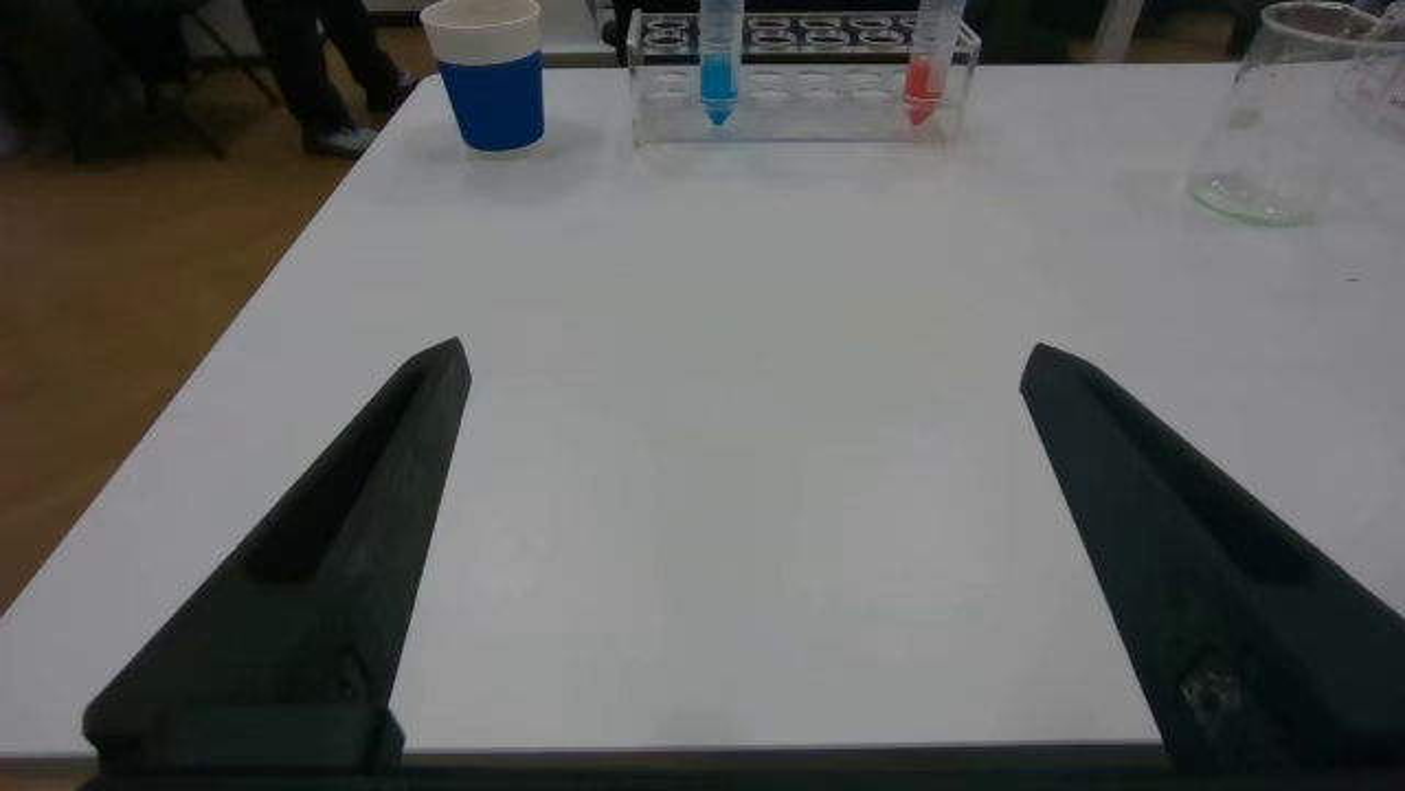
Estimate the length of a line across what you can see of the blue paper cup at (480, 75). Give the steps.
True size ~ 6.2 cm
Edges: (444, 77), (541, 72)
Size in the image = sqrt((541 - 444)**2 + (77 - 72)**2) = 97 px
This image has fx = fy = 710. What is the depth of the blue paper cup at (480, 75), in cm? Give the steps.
Depth = focal length * true size / size in the image = 710 * 6.2 / 97 = 45.4 cm
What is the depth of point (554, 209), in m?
0.451
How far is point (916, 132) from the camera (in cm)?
51.9
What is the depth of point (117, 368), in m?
1.443
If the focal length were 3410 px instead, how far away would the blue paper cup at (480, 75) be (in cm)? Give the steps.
Depth = focal length * true size / size in the image = 3410 * 6.2 / 97 = 218.0 cm
